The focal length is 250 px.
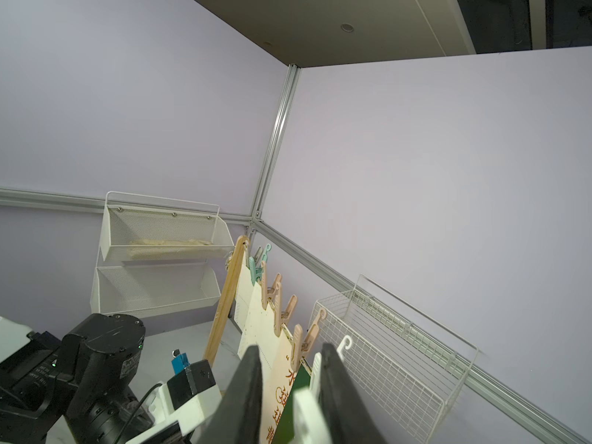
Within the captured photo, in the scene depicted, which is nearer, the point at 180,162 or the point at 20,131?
the point at 20,131

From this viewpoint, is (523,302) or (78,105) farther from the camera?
(78,105)

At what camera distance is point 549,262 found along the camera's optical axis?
424 millimetres

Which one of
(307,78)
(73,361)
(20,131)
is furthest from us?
(307,78)

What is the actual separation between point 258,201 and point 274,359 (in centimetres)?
66.7

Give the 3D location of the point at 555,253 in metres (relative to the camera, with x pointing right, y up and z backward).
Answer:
(0.422, -0.048, -0.420)

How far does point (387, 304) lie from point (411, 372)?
135 mm

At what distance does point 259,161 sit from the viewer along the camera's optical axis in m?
0.914

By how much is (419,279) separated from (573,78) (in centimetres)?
40.4

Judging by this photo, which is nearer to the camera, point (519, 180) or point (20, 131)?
point (519, 180)

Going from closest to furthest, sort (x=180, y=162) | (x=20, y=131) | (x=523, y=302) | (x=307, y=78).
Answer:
1. (x=523, y=302)
2. (x=20, y=131)
3. (x=180, y=162)
4. (x=307, y=78)

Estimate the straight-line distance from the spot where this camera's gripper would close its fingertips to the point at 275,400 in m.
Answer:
0.284

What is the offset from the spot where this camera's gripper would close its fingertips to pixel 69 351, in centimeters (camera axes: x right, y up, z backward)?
(-21.9, -6.9, -14.1)

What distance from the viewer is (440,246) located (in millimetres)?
533

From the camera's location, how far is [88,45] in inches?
20.43

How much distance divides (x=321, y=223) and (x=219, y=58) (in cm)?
53.7

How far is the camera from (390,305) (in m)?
0.600

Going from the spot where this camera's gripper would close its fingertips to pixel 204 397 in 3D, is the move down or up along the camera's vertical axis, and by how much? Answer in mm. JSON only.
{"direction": "down", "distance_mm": 94}

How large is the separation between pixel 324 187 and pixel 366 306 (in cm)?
33.1

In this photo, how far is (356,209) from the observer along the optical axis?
676 millimetres

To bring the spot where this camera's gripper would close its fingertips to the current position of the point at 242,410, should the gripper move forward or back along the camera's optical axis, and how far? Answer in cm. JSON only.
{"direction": "back", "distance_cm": 3.1}

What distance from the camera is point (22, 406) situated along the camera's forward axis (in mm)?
233

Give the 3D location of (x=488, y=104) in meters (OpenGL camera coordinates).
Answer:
(0.370, 0.210, -0.485)

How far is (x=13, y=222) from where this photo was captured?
53.2 centimetres

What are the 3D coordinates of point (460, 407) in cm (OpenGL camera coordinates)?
(32.0, -33.7, -50.2)

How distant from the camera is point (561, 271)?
16.32 inches

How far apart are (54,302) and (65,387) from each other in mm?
567
